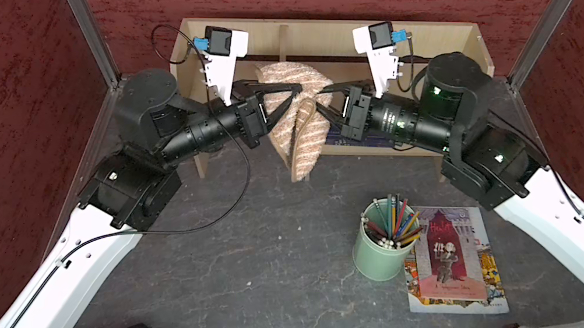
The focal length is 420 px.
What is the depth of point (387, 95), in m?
0.533
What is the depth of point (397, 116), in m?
0.514
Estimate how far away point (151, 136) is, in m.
0.448
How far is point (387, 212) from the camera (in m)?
0.816
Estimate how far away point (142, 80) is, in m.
0.452
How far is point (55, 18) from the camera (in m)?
0.981
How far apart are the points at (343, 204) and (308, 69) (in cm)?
50.1
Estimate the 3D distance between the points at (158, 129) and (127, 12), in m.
0.767
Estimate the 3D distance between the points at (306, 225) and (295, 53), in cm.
38.1
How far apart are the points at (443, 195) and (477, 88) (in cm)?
62.7
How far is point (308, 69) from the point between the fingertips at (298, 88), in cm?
3.0
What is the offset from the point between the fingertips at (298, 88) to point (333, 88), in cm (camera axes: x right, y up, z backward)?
4.6, -0.1, 2.1
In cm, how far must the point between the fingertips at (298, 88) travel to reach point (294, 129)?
5.6
